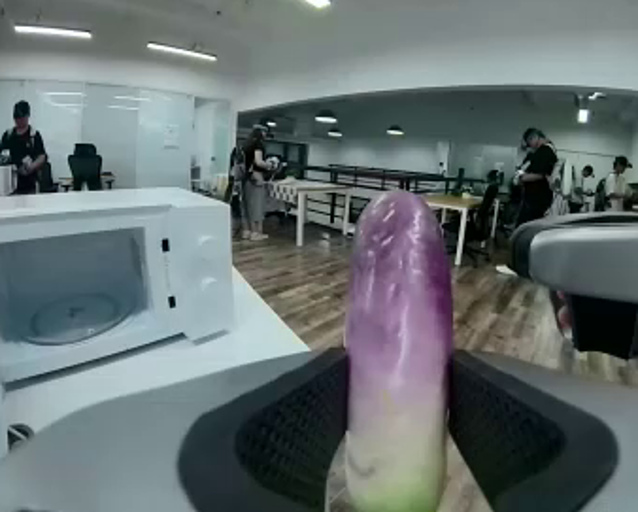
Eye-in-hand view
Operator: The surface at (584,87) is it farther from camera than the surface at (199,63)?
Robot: no
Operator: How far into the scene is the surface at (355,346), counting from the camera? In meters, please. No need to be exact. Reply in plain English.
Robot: I'd estimate 0.1 m.
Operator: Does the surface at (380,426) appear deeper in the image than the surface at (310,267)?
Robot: no
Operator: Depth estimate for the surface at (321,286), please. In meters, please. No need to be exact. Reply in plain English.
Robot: Estimated at 2.5 m.
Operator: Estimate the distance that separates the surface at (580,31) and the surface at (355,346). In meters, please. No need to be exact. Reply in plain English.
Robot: approx 3.4 m
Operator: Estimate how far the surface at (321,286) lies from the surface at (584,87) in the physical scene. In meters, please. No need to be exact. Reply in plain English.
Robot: I get 3.1 m.
